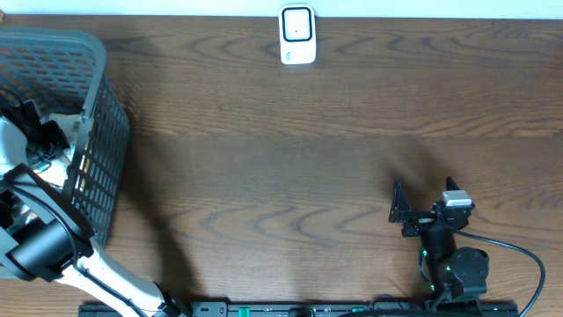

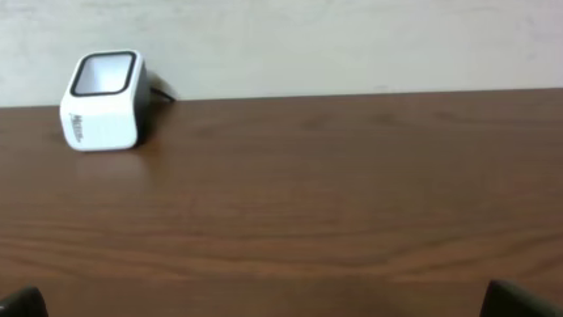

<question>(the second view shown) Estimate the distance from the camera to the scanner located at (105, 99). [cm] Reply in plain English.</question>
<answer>It's roughly 46.2 cm from the lens.</answer>
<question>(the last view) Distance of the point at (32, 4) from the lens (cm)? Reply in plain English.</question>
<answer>It's 54.7 cm away.</answer>
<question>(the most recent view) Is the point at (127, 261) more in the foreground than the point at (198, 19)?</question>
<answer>Yes.</answer>
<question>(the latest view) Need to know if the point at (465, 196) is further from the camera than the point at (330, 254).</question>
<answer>Yes.</answer>
